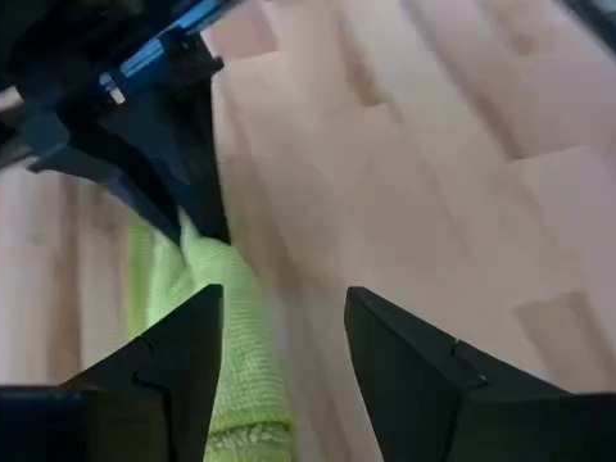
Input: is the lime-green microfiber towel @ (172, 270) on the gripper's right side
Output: No
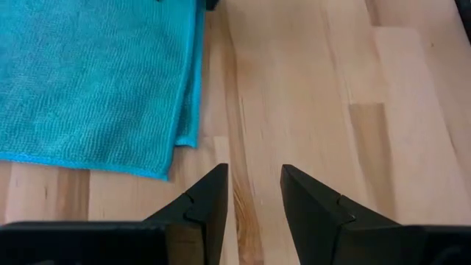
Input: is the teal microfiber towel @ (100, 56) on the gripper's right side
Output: No
